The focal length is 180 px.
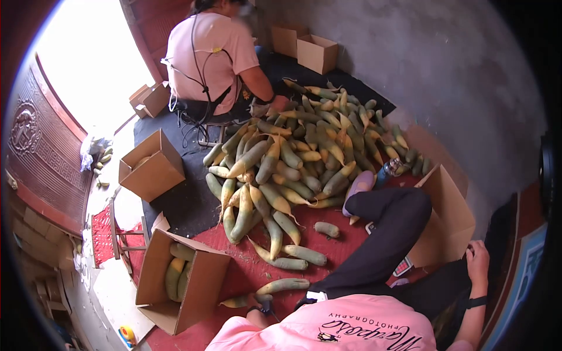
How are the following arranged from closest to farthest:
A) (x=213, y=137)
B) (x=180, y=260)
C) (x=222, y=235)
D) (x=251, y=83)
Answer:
(x=180, y=260) → (x=251, y=83) → (x=222, y=235) → (x=213, y=137)

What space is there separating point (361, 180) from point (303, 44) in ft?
4.724

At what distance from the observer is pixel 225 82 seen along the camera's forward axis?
661 mm

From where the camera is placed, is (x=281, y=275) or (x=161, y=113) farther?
(x=161, y=113)

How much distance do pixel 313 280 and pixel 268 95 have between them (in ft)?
2.884

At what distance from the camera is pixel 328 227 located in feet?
2.541

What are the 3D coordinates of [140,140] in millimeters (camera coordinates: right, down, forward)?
(-1260, -333, 1246)

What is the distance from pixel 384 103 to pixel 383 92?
110mm

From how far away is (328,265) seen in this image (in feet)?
2.443

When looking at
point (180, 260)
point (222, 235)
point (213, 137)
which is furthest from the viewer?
point (213, 137)

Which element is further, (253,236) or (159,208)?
(159,208)

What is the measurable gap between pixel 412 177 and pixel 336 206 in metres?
0.576

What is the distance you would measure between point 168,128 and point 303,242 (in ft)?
4.417

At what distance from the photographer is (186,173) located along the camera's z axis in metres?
1.019

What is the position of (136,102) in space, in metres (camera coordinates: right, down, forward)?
(-1.360, -0.709, 1.198)

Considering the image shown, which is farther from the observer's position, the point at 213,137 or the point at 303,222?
the point at 213,137

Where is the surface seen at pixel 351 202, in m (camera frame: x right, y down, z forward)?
(0.292, 0.105, 0.690)

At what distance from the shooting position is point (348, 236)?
0.793 metres

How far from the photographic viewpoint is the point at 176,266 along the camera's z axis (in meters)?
0.574

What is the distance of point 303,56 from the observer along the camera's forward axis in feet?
4.894

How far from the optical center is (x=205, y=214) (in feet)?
2.912

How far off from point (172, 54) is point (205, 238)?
2.993ft

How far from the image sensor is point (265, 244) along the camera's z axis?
80.1 cm
